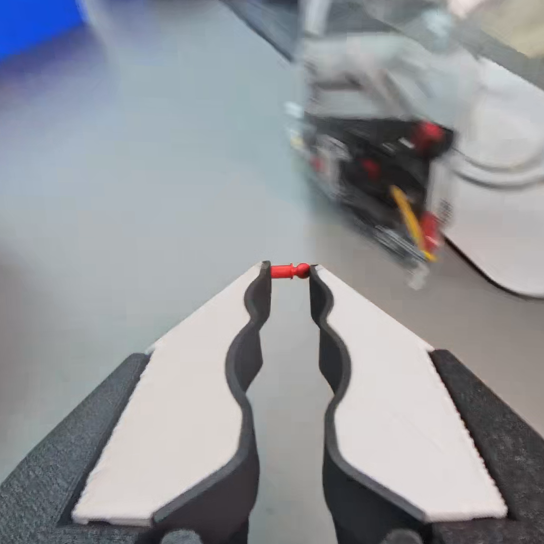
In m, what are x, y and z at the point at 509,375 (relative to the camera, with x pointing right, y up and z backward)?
(0.124, -0.055, -0.209)

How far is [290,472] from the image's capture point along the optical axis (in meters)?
0.193

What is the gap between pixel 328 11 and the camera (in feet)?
0.678

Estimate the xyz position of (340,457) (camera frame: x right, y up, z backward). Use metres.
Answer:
(0.012, -0.032, -0.068)

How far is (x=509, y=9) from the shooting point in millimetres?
1896

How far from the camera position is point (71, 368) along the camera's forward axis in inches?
9.56

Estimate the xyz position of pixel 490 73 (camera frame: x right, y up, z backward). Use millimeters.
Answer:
(189, 165, -370)

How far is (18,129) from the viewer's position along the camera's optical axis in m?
0.403

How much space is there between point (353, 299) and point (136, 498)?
0.231 ft

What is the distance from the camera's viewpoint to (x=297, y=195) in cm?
31.1

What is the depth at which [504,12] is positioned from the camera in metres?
1.870

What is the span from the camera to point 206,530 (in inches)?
2.62

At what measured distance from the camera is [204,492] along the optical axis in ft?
0.209
